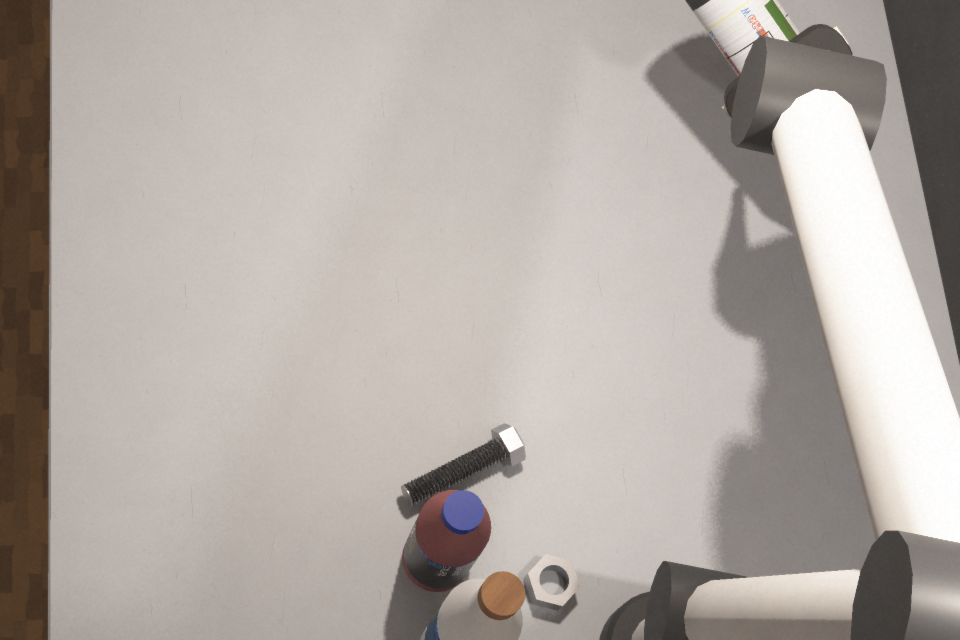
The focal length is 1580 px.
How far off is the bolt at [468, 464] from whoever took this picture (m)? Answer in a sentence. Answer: In this image, the depth of the bolt at [468, 464] is roughly 1.31 metres.
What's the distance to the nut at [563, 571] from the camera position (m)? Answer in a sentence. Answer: The z-distance from the camera to the nut at [563, 571] is 1.29 metres.
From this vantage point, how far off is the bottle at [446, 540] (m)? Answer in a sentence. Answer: The bottle at [446, 540] has a depth from the camera of 1.17 metres.
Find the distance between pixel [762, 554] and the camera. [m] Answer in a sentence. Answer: Relative to the camera, pixel [762, 554] sits at a depth of 1.34 metres.
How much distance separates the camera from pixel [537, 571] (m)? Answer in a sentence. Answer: The camera is separated from pixel [537, 571] by 1.28 metres.
